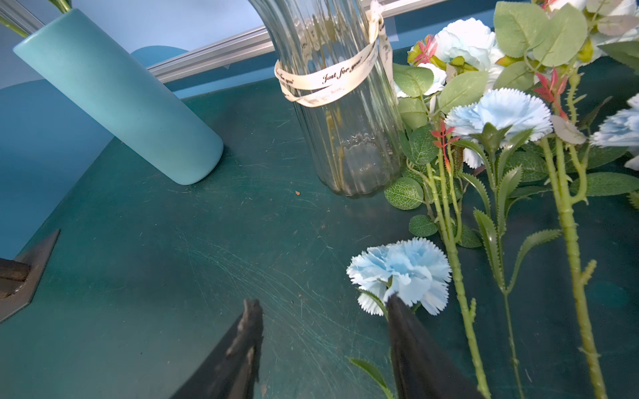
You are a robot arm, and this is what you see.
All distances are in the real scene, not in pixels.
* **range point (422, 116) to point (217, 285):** 11.2 inches
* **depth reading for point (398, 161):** 8.9 inches
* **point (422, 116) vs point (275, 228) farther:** point (275, 228)
